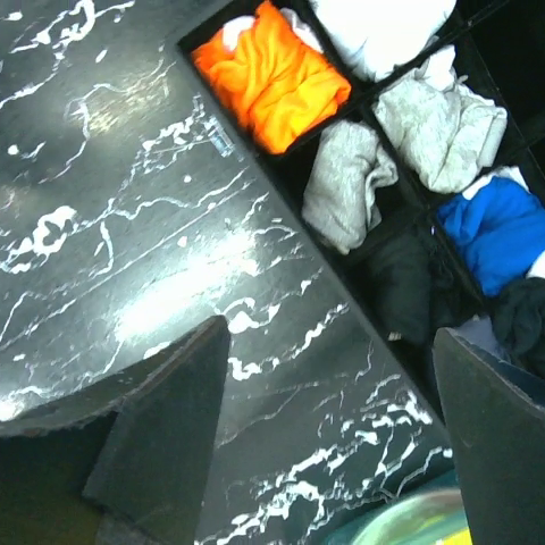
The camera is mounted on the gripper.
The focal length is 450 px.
Operator: In 'from the camera, the orange roll at (x=273, y=74) is on the ___ of the blue roll at (x=499, y=227)', which option is correct, left or right?
Robot: left
Operator: In this photo, which edge of the orange roll at (x=273, y=74) faces toward the blue roll at (x=499, y=227): right or left?
Robot: right
